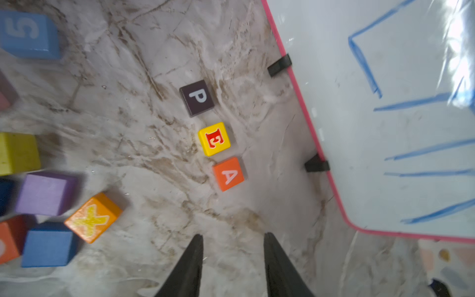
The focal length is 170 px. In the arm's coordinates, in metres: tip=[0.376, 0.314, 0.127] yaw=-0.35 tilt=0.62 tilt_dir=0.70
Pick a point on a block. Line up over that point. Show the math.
Block: at (99, 211)
Going straight down, the gripper lands at: (204, 198)
Gap right in the picture ≈ -0.097 m
Gap up in the picture ≈ 0.000 m
Picture right, in the arm's axes = (cos(yaw), sin(yaw)) = (cos(-0.35), sin(-0.35)) = (0.939, -0.343)
Picture up, in the arm's axes = (-sin(yaw), cos(yaw)) = (0.343, 0.939)
Move = gap right · picture right + gap up · picture up = -0.097 · (0.939, -0.343) + 0.000 · (0.343, 0.939) = (-0.091, 0.033) m
Target = tip + move = (0.376, 0.314) + (-0.091, 0.033) = (0.285, 0.347) m
Distance to move = √((-0.091)² + 0.033²) = 0.097 m
Already lined up (within 0.02 m)? 0.097 ≥ 0.02, so no
